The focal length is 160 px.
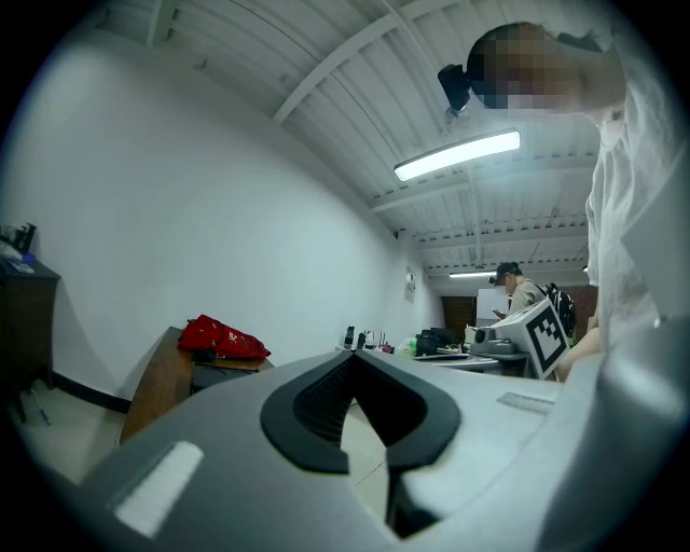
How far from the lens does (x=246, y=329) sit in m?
0.954

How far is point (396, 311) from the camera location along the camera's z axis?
2.149 metres

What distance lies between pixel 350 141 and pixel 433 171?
90.5 cm

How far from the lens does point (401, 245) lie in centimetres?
248.6

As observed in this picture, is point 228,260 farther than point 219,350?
Yes

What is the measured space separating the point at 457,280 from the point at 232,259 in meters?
4.584

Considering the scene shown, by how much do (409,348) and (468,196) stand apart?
6.087ft

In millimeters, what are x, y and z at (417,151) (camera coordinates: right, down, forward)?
(677, -1179, 1254)

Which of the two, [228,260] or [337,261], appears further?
[337,261]

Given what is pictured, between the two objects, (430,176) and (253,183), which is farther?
(430,176)

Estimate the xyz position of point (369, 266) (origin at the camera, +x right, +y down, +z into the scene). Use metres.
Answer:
(0.279, -0.103, 1.969)

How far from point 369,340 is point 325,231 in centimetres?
117.3

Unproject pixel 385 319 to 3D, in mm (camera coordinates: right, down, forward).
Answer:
(540, 616, 2177)

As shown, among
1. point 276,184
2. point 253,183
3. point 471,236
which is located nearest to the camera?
point 253,183

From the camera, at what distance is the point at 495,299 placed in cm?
361.4

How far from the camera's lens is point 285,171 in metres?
1.169

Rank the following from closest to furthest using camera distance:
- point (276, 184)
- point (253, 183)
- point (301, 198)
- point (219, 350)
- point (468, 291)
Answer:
point (219, 350) < point (253, 183) < point (276, 184) < point (301, 198) < point (468, 291)

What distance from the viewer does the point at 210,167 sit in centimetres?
75.8

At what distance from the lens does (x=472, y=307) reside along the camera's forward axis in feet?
13.653

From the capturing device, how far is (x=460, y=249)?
2.698m

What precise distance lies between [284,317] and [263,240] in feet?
1.907

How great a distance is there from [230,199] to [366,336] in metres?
1.569

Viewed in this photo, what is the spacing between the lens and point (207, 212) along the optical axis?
2.575 ft
